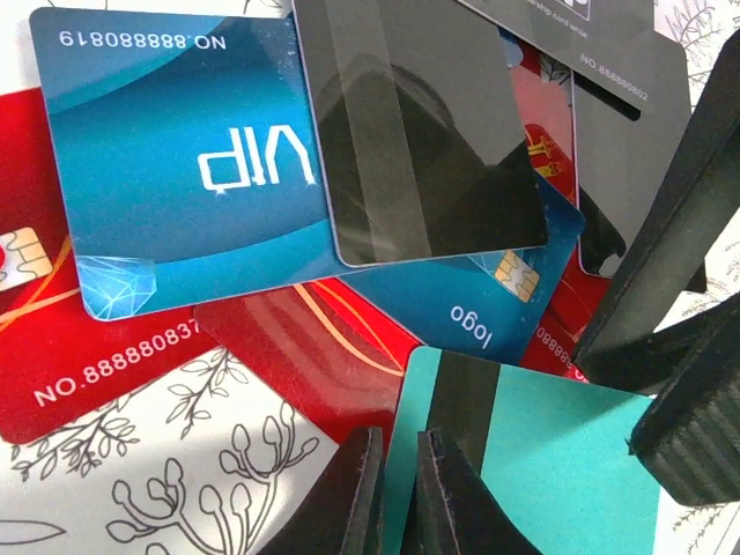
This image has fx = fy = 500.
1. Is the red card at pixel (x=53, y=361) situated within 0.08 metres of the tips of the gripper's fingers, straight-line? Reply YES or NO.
YES
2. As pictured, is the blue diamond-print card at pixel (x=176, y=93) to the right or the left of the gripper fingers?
left
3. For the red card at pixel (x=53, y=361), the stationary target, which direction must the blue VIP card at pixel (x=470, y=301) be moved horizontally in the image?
left
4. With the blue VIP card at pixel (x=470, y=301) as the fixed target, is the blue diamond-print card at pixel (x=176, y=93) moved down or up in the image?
down
